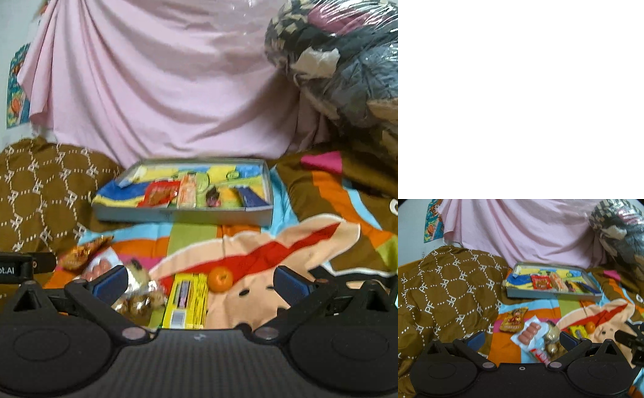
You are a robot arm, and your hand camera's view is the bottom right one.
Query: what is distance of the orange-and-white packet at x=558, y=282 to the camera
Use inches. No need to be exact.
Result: 16in
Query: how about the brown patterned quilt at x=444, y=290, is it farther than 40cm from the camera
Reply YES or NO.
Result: NO
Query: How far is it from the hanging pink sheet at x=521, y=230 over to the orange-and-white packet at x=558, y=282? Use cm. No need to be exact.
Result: 34cm
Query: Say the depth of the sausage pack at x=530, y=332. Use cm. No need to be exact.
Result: 28cm
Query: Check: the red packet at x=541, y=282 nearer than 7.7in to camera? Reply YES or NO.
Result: NO
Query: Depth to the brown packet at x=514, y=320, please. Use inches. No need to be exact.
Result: 12in
